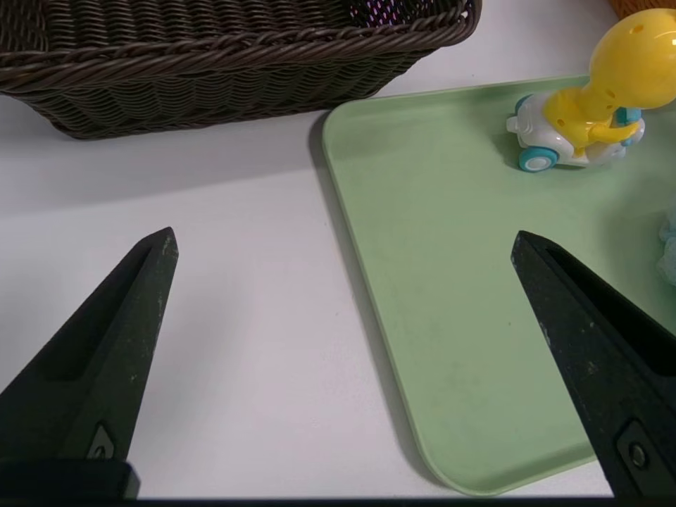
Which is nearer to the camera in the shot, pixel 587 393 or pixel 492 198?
pixel 587 393

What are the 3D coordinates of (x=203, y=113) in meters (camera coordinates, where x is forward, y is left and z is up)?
(0.307, 0.092, 0.096)

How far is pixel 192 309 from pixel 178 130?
13.3 centimetres

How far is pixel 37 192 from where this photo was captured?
0.918 ft

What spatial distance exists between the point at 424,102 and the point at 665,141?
8.28 inches

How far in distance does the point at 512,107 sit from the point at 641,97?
0.109 meters

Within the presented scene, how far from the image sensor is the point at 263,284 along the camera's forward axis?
28.5cm

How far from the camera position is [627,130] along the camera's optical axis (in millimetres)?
315

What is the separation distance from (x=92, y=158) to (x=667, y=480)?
327mm

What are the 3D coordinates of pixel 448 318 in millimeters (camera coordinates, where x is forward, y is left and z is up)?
(296, -71, -42)

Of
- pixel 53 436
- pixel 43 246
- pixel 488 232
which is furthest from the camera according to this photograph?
pixel 488 232

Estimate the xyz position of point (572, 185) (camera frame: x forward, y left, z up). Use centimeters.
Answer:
(35.9, -17.9, 5.2)

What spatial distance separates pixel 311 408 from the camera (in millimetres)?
261

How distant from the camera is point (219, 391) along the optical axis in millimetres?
255

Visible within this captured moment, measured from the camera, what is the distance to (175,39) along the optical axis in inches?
13.09

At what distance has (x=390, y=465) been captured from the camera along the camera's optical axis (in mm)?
257

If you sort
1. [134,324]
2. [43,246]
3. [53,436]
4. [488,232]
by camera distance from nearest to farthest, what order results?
1. [53,436]
2. [134,324]
3. [43,246]
4. [488,232]

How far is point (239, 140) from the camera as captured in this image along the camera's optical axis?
12.73 inches

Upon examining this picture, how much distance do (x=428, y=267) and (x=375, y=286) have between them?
0.134 ft

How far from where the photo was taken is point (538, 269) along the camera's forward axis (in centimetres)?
11.2

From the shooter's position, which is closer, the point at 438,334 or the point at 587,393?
the point at 587,393

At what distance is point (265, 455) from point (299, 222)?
0.477 feet

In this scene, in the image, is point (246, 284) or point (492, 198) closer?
point (246, 284)
